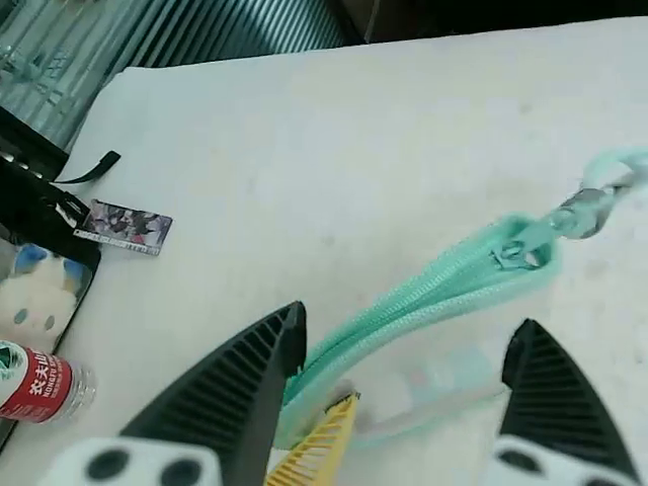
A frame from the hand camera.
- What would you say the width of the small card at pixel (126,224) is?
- roughly 4.9 centimetres
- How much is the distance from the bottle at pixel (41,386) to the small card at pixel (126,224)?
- roughly 20.4 centimetres
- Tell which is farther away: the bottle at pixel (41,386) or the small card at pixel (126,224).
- the small card
